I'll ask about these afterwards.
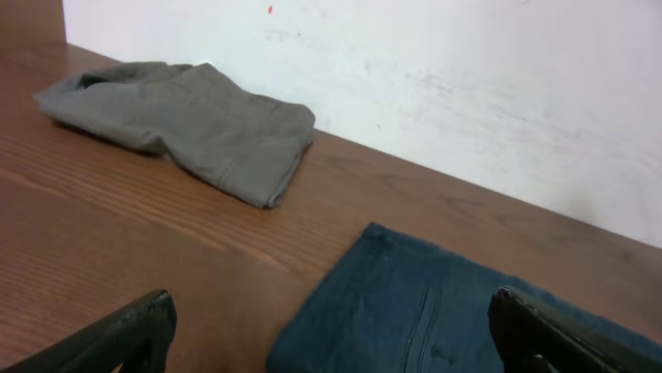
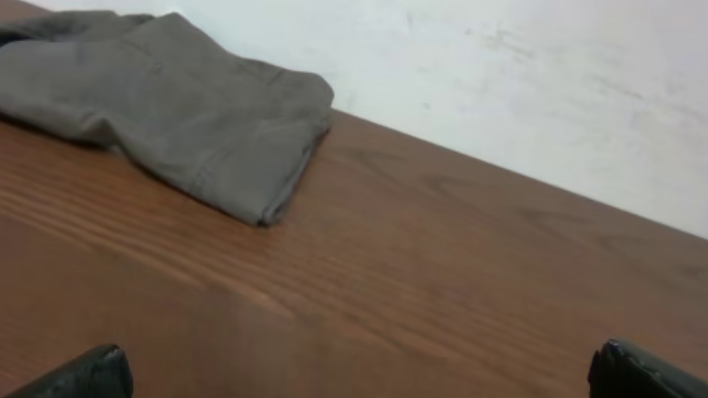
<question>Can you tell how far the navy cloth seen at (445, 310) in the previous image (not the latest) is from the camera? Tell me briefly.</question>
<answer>I'd say 33.2 cm.</answer>
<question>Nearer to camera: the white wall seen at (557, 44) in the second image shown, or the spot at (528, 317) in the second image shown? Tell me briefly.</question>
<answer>The spot at (528, 317) in the second image shown is nearer the lens.</answer>
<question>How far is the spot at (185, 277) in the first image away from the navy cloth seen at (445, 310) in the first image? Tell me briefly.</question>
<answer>My estimate is 24.5 cm.</answer>
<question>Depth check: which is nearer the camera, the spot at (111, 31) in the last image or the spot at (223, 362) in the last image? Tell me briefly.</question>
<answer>Looks like the spot at (223, 362) in the last image.</answer>
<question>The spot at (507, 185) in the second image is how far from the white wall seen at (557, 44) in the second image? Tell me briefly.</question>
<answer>approx 16.6 cm</answer>
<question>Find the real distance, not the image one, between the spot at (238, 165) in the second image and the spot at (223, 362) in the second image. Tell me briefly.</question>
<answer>Looks like 16.1 cm.</answer>
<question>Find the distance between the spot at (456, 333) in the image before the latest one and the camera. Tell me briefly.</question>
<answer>It's 31.0 cm away.</answer>
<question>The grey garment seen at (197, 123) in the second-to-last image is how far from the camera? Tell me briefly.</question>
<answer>42.8 cm or so.</answer>
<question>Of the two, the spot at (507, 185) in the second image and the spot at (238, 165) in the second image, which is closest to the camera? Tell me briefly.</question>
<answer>The spot at (238, 165) in the second image is in front.</answer>
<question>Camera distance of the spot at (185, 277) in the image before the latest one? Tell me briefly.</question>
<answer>28.0 cm or so.</answer>
